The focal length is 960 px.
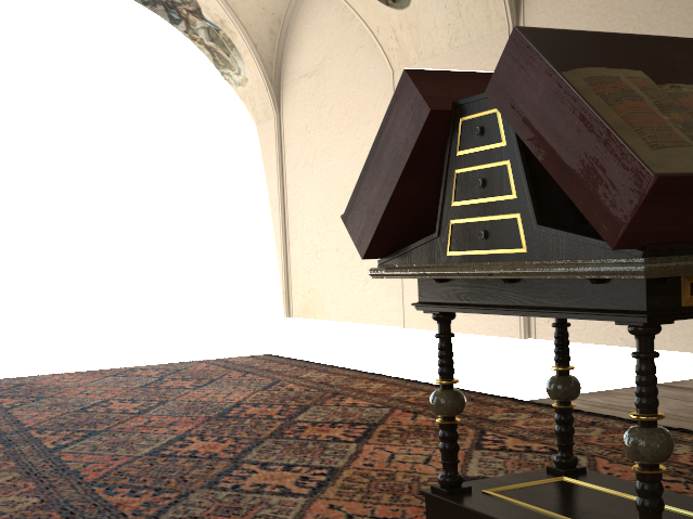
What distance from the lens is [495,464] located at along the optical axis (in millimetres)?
5452

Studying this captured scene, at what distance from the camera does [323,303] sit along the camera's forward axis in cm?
1868

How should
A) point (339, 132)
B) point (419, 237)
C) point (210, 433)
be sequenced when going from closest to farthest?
1. point (419, 237)
2. point (210, 433)
3. point (339, 132)

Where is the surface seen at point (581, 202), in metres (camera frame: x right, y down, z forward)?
(0.71, -0.17, 2.96)

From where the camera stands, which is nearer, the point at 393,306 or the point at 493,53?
the point at 493,53

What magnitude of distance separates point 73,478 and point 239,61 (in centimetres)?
1562

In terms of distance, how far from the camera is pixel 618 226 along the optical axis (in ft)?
9.29

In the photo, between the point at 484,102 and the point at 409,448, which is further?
the point at 409,448

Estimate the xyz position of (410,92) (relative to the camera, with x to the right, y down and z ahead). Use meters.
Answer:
(0.25, -0.65, 3.80)

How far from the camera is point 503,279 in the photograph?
3603 millimetres

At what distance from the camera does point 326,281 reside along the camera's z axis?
729 inches

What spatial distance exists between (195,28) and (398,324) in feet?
27.0

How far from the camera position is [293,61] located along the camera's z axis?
1941 cm

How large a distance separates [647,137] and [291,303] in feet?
56.8

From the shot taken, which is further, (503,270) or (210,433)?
(210,433)

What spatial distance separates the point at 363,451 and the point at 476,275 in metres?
2.67

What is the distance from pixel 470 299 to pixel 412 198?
1.61ft

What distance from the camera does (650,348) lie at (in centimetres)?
313

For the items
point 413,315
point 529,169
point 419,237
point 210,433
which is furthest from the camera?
point 413,315

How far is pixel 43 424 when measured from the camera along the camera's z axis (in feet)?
24.4

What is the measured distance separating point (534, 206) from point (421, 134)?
0.64m

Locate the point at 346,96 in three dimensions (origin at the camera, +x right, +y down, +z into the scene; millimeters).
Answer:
(-9, -2922, 17492)

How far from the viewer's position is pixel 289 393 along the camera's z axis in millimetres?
8595
